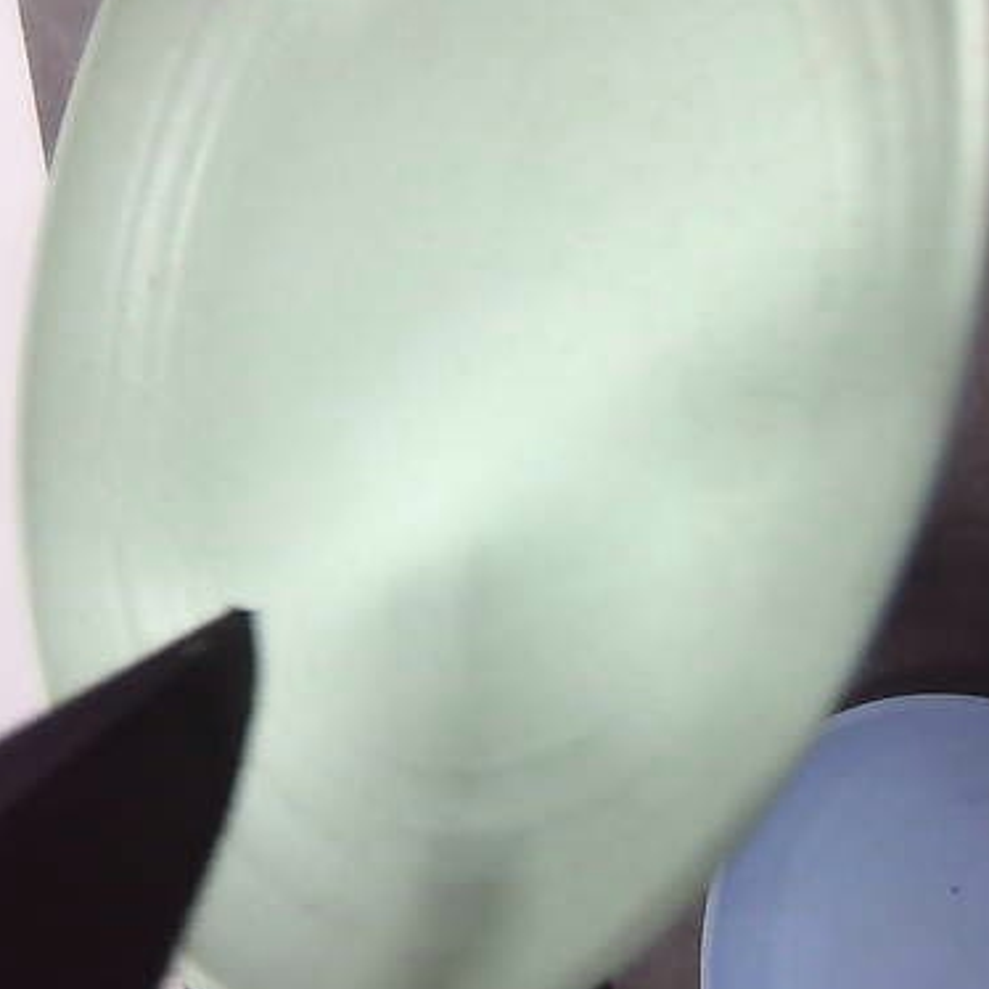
Say how the jaws should travel, in their own frame, to arrive at the pale green plate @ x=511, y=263. Give it in cm.
1.7 to the left, 2.9 up and 5.6 forward

